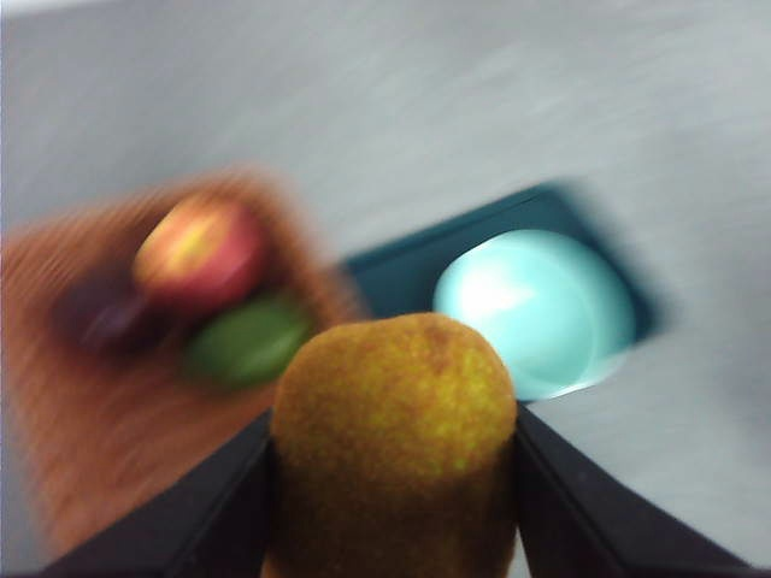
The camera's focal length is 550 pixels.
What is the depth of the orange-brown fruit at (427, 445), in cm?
10.3
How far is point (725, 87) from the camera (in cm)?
63.3
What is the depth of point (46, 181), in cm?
43.2
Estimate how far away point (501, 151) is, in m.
0.53
